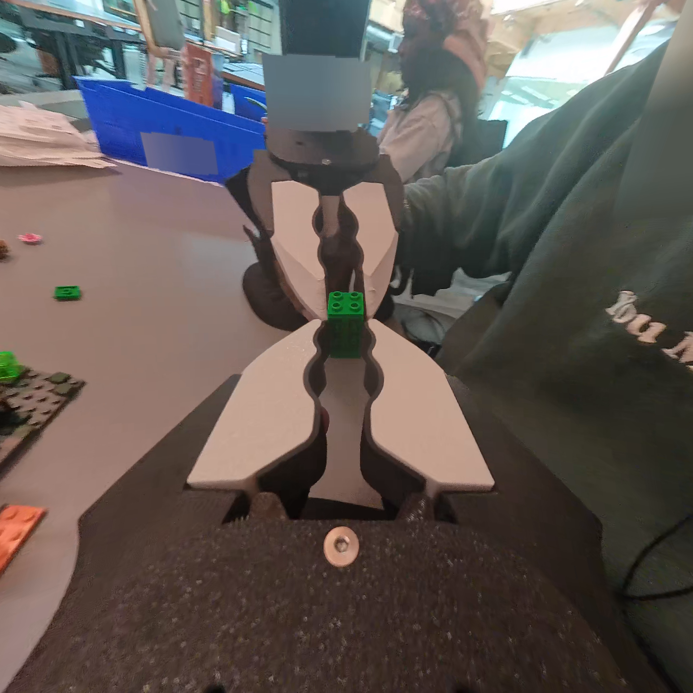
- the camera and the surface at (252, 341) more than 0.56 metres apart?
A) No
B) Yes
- A) No
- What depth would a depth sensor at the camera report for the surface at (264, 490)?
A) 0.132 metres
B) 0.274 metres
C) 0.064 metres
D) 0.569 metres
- C) 0.064 metres
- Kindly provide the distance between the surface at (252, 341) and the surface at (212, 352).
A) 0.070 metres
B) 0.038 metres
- B) 0.038 metres
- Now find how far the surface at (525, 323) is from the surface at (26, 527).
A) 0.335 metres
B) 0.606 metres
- A) 0.335 metres
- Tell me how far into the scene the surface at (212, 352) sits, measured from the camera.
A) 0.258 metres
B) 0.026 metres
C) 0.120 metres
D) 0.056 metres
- A) 0.258 metres
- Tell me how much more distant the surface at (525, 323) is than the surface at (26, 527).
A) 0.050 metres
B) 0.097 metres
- B) 0.097 metres
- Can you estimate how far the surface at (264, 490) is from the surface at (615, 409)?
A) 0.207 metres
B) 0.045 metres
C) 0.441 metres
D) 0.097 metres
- A) 0.207 metres
